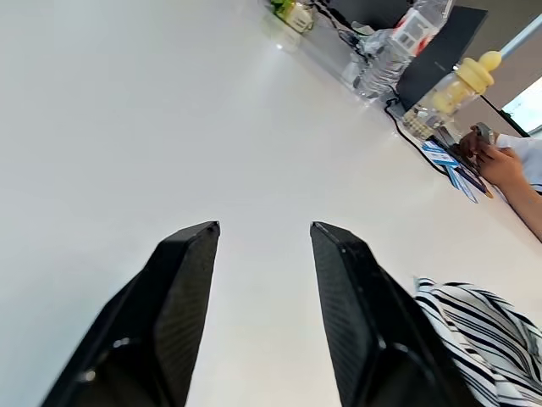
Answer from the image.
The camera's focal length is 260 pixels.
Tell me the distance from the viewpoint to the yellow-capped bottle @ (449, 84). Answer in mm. That's 519 mm.
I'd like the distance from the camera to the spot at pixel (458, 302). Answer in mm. Its depth is about 231 mm.
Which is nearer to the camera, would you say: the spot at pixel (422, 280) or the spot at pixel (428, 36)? Closer: the spot at pixel (422, 280)
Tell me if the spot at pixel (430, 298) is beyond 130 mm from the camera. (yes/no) yes
